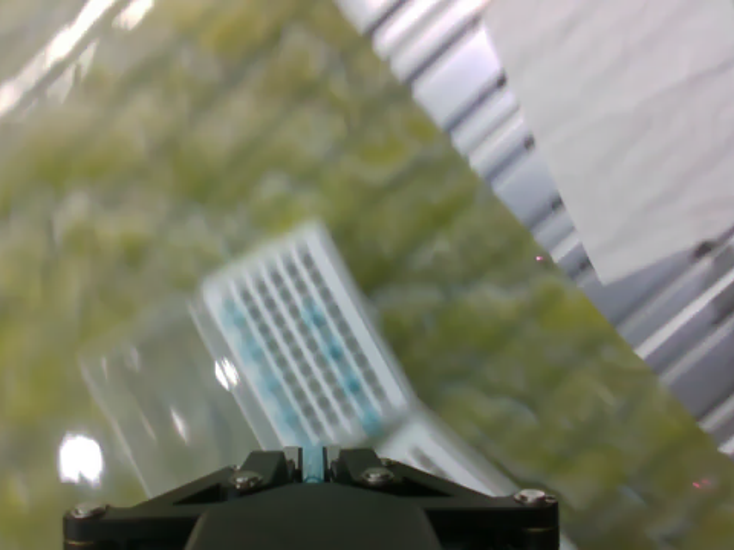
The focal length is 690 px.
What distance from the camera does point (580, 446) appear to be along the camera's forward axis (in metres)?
0.450

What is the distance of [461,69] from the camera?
0.438 m

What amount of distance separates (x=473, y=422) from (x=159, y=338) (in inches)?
8.45

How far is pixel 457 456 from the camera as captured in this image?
0.398 metres

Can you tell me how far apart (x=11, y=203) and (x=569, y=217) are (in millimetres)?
369

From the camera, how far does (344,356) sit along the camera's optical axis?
397mm

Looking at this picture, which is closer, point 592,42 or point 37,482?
point 592,42

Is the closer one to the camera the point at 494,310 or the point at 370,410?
the point at 370,410

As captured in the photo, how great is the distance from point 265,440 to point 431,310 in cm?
13.3

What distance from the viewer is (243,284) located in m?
0.397

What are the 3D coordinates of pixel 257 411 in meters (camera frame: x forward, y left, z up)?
(0.407, 0.065, -0.081)

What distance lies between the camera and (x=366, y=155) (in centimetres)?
44.4

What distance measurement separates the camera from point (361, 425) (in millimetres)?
400

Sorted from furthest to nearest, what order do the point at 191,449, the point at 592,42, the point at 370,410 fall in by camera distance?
the point at 191,449, the point at 592,42, the point at 370,410

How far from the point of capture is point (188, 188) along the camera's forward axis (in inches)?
17.78

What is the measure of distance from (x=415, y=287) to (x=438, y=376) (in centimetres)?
5.9

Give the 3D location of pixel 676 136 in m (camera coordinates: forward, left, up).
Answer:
(0.434, -0.188, 0.084)

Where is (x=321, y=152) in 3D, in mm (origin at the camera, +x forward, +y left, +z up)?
(445, 29, 80)

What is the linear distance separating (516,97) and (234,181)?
0.613 feet

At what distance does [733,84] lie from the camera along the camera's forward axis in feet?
1.412

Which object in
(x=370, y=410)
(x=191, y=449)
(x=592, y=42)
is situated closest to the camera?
(x=370, y=410)

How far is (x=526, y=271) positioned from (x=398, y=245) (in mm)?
82
